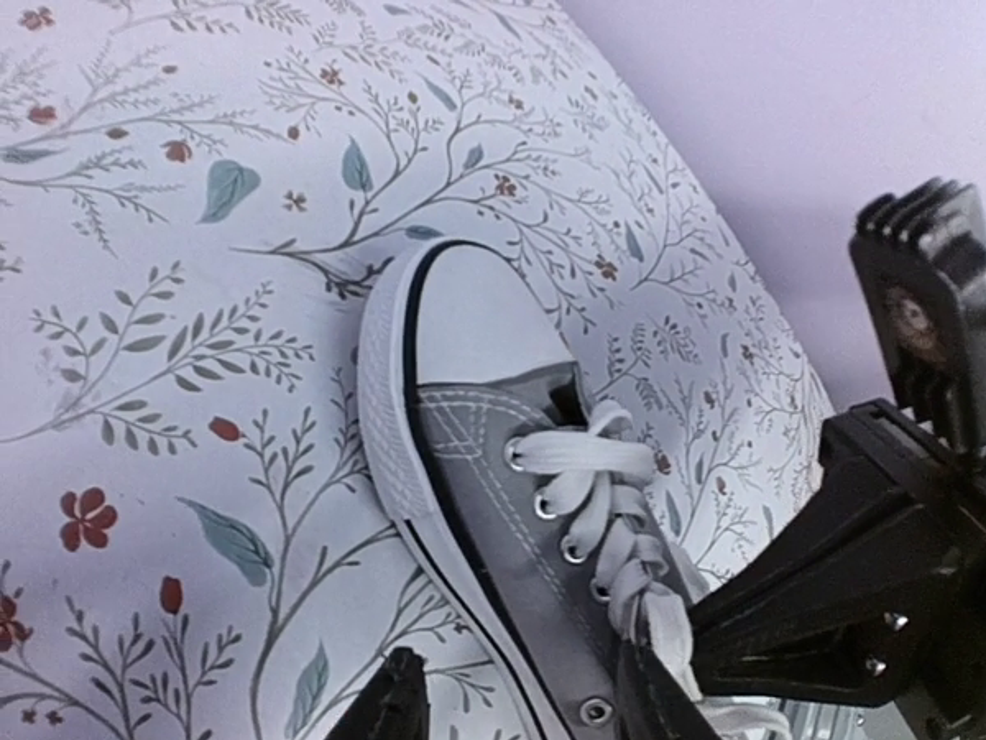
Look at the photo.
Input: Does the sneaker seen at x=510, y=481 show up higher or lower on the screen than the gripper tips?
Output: The sneaker seen at x=510, y=481 is higher in the picture.
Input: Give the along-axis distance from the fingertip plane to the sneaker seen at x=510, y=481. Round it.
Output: Around 6 cm to go.
